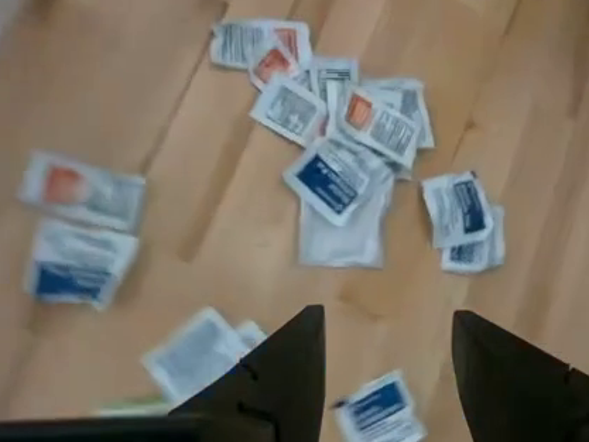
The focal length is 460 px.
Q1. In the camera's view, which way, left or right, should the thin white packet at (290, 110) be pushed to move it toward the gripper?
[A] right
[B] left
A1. A

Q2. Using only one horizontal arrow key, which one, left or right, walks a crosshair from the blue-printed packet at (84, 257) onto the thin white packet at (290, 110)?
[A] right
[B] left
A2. A

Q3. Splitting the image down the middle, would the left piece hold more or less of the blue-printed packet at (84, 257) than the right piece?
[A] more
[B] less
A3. A

